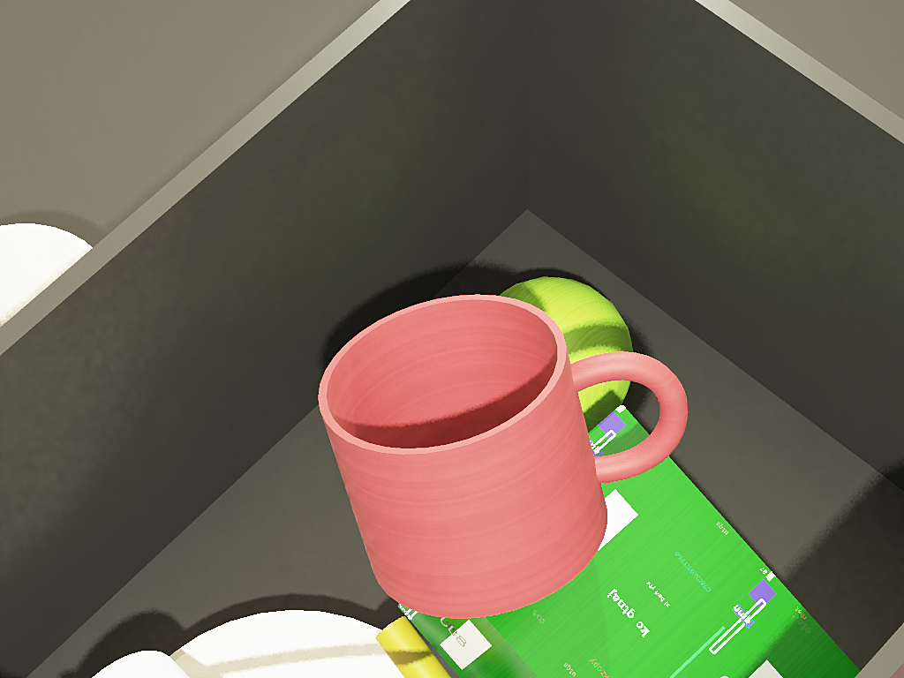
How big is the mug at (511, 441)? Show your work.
True size ≈ 12.3 cm
Edges: (349, 496), (682, 385)
Size in pixels = sqrt((682 - 349)^2 + (496 - 385)^2) = 351 px
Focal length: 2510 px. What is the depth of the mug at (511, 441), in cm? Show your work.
Distance from the camera = focal length * true size / size in pixels = 2510 * 12.3 / 351 = 88.0 cm
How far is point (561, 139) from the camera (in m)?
1.06
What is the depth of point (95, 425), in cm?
92.9
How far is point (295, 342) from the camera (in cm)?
102.3
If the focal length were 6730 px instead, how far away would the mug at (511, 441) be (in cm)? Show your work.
Distance from the camera = focal length * true size / size in pixels = 6730 * 12.3 / 351 = 235.8 cm
